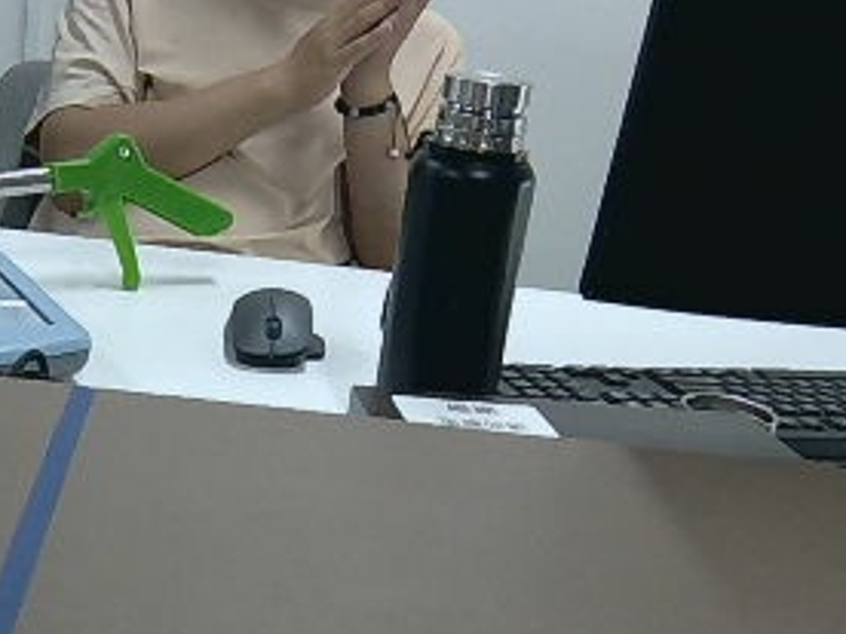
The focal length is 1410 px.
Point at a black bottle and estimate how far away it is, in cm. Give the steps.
Location: (467, 197)
Edge pixels: (404, 226), (522, 247)
Size in the image = √((522 − 404)² + (247 − 226)²) = 120 px
Actual size ≈ 6.5 cm
Depth = focal length × actual size ÷ size in the image = 1410 × 6.5 ÷ 120 = 76.4 cm
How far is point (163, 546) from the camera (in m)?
0.468
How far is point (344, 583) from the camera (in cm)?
45.9
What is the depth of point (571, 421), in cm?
74.3
